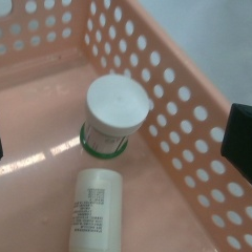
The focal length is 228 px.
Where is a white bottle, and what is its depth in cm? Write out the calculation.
Location: (96, 213)
Opposite edges: (72, 209), (120, 210)
Apparent span = √((120 - 72)² + (210 - 209)²) = 48 px
Physical span ≈ 3.0 cm
Depth = focal length · physical span / apparent span = 228 · 3.0 / 48 = 14.2 cm
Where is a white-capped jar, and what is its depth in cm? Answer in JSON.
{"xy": [113, 112], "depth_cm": 13.7}
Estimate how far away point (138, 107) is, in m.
0.142
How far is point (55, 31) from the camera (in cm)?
19.8
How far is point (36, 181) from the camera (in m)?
0.163
